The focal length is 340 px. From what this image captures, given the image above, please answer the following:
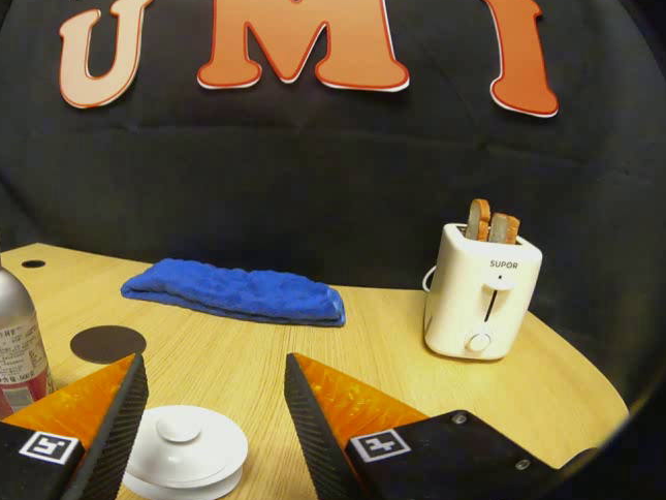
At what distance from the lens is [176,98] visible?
0.50m

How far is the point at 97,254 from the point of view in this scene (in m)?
0.61

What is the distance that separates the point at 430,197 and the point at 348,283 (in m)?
0.23

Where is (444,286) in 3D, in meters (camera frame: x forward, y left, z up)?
(0.406, -0.146, -0.054)

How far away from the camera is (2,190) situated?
0.55 meters

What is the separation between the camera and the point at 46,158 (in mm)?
528

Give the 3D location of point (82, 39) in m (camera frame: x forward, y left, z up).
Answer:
(0.444, 0.527, 0.562)

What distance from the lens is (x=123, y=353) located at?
0.31 meters

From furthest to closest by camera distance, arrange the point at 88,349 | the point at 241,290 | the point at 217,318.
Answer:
the point at 241,290 → the point at 217,318 → the point at 88,349

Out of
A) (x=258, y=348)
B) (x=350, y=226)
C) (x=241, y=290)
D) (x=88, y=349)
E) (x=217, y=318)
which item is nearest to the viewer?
(x=88, y=349)

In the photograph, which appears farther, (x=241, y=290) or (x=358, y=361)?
(x=241, y=290)

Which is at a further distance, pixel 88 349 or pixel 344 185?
pixel 344 185

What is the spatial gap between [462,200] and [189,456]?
0.55 m

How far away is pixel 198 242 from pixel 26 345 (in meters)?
0.49

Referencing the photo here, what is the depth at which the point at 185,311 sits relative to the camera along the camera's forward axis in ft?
1.48

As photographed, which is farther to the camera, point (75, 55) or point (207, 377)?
point (75, 55)

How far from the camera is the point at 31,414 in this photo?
6.3cm

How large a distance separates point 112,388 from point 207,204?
1.719ft

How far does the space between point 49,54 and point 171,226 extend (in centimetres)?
63.6

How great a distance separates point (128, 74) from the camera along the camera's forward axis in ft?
1.57

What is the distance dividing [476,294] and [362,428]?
308mm

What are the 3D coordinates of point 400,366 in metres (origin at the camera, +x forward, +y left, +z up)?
(0.385, -0.094, -0.160)

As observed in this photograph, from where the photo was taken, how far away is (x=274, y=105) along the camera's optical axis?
1.663 feet
